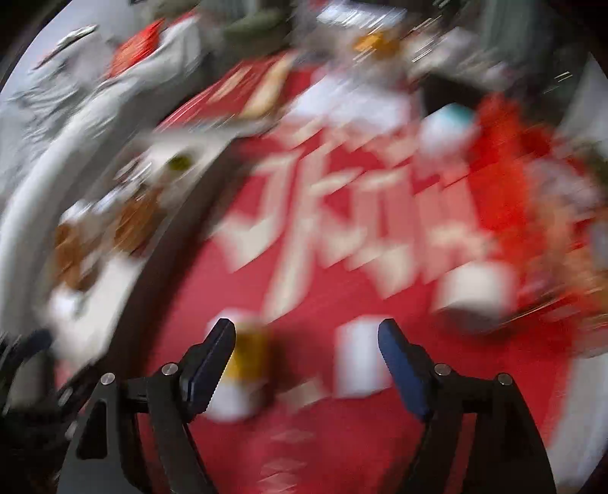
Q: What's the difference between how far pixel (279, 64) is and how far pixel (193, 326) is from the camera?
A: The gap is 19.1 centimetres.
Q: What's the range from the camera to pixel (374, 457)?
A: Estimated at 11.7 centimetres.
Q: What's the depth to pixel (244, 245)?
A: That's 19.3 centimetres.
